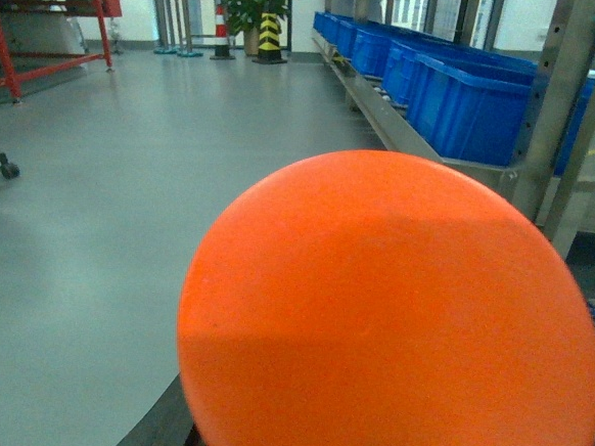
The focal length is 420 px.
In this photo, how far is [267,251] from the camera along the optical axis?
7.3 cm

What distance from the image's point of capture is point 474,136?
817mm

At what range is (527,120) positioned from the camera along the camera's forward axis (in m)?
0.731

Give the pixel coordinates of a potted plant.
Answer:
(252, 3)

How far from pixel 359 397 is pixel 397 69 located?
1397 mm

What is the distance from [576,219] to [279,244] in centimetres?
82.7

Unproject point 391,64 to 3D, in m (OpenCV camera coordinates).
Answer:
(0.308, -0.524, 1.382)

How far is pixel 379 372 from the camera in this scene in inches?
2.47

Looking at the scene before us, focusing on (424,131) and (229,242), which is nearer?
(229,242)

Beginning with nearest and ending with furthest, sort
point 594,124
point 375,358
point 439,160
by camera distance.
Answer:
point 375,358, point 594,124, point 439,160

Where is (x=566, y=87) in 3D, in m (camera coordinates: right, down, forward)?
(0.439, -0.221, 0.675)

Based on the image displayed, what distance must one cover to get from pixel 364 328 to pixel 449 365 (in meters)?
0.014

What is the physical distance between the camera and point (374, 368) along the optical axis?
6.3cm

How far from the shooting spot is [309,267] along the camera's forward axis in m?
0.070

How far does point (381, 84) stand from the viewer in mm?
1492

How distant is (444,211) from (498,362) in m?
0.027

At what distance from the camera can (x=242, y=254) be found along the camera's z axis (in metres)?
0.074

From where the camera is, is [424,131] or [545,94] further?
[424,131]
